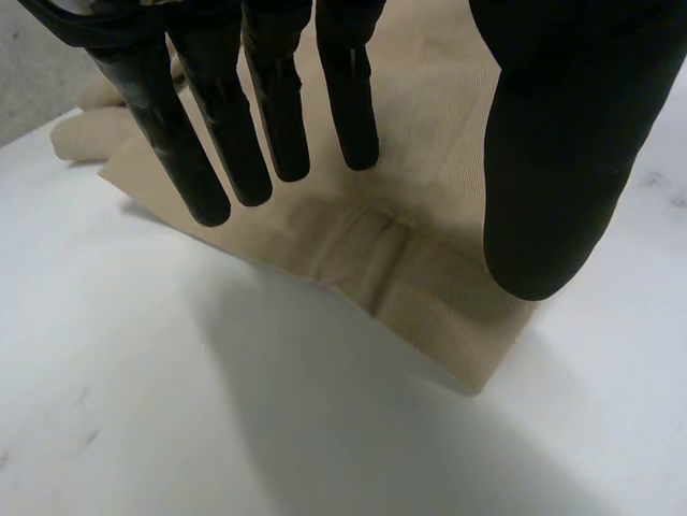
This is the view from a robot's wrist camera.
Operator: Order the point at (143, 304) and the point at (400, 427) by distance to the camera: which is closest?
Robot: The point at (400, 427)
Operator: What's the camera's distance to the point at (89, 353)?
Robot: 0.186 m
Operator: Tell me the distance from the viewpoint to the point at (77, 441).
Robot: 0.154 m
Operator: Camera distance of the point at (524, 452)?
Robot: 0.114 m
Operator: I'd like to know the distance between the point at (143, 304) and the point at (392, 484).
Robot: 0.142 m
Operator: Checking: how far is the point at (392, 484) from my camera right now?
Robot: 0.114 m
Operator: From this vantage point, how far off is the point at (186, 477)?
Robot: 0.130 m
